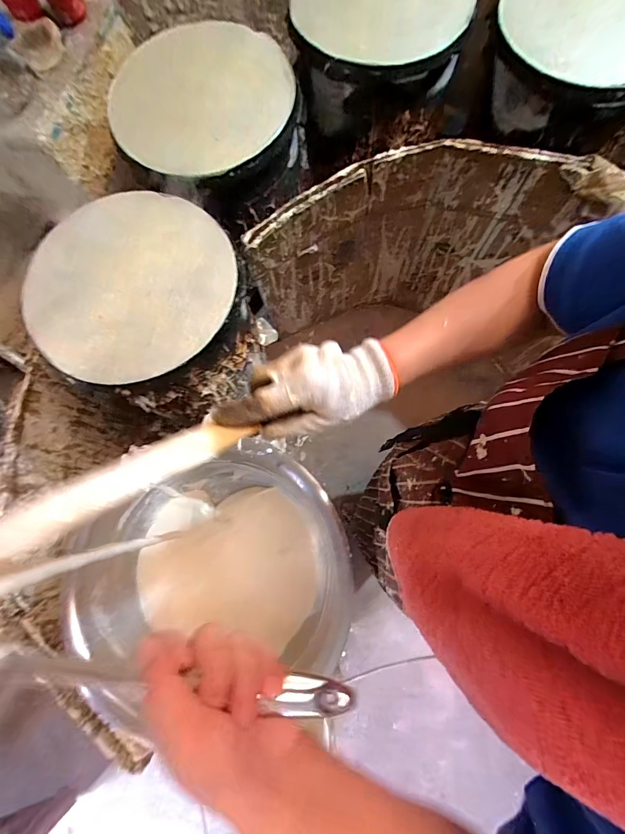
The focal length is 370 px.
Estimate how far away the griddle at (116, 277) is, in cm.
67.8
